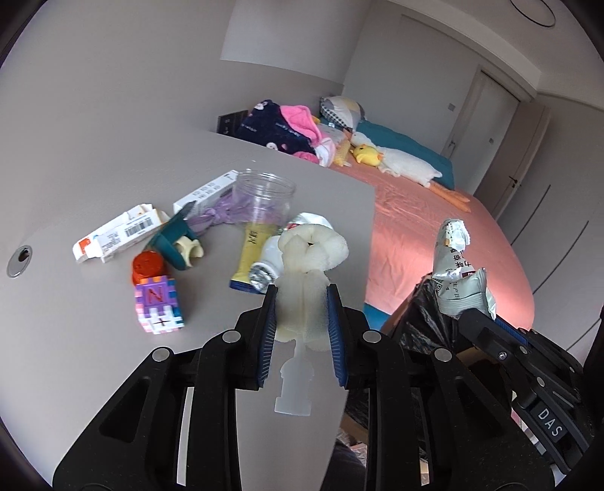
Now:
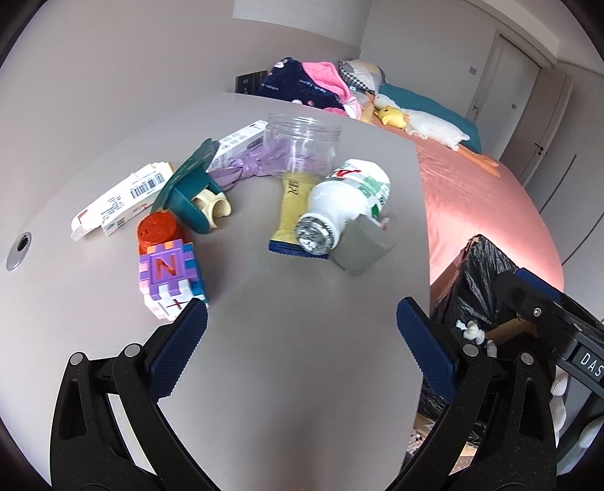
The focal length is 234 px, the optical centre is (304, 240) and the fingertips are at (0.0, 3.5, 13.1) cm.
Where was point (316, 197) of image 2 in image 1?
[267, 248]
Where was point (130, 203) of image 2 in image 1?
[125, 240]
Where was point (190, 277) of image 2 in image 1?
[172, 303]
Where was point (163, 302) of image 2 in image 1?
[152, 319]
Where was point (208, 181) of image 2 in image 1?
[186, 230]
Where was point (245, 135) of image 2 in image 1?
[218, 185]
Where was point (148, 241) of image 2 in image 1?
[141, 274]
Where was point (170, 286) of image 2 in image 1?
[158, 309]
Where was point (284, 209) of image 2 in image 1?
[243, 256]
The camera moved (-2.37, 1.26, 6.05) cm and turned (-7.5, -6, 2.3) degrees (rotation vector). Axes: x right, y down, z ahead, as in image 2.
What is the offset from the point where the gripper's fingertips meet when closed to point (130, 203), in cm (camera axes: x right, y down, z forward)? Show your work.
Match in image 1: (125, 240)
Lens distortion: too large to triangulate
Estimated depth ≈ 16.5 cm
Right of the camera ≈ -15.6 cm
Down from the camera ≈ -3.3 cm
From the fingertips = (right, down, depth) - fingertips = (-15.6, -3.3, 16.5) - (0.0, 3.5, 13.1) = (-15.6, -6.8, 3.4) cm
Would the fingertips close on that exact spot? no
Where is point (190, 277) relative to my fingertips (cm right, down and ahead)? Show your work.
Match in image 1: (172, 303)
Lens distortion: too large to triangulate
Estimated depth ≈ 12.6 cm
Right of the camera ≈ -6.8 cm
Down from the camera ≈ 2.2 cm
From the fingertips = (right, down, depth) - fingertips = (-6.8, 2.2, 12.6) - (0.0, 3.5, 13.1) = (-6.8, -1.3, -0.5) cm
Would the fingertips close on that exact spot? no
